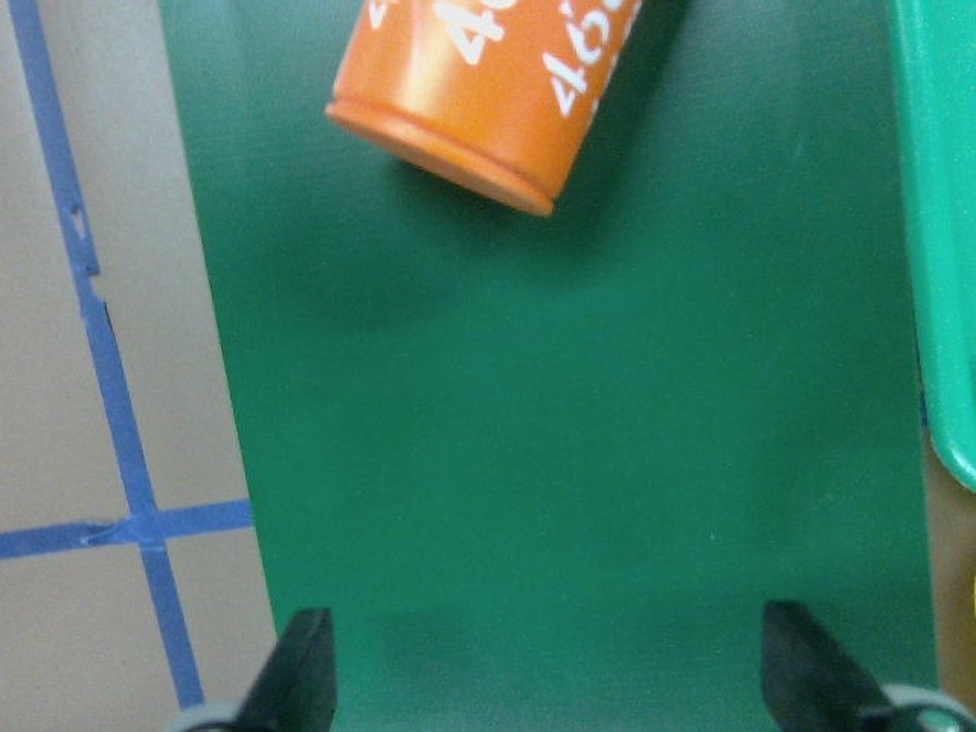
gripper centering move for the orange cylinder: 14mm left; 108mm up
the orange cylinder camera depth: 120mm
